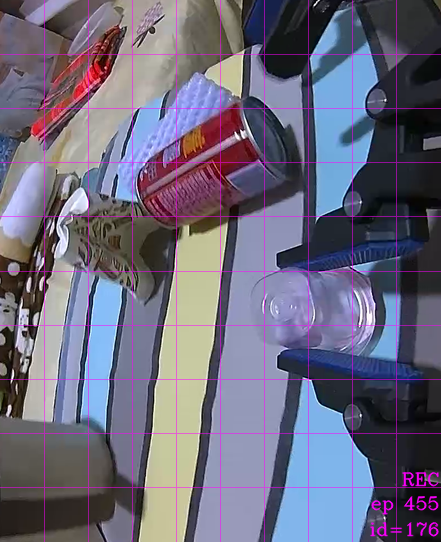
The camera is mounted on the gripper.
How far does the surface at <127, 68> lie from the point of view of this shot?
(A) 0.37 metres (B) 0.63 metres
(B) 0.63 metres
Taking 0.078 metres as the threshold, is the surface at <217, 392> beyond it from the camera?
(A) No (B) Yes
(B) Yes
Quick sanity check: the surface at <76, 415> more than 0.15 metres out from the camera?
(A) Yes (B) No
(A) Yes
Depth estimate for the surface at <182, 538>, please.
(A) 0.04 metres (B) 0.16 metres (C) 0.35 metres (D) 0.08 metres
(B) 0.16 metres
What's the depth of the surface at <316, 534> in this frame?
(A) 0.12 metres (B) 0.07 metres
(A) 0.12 metres
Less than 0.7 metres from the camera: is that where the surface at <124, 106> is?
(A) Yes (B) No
(A) Yes
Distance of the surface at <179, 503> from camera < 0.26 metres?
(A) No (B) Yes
(B) Yes
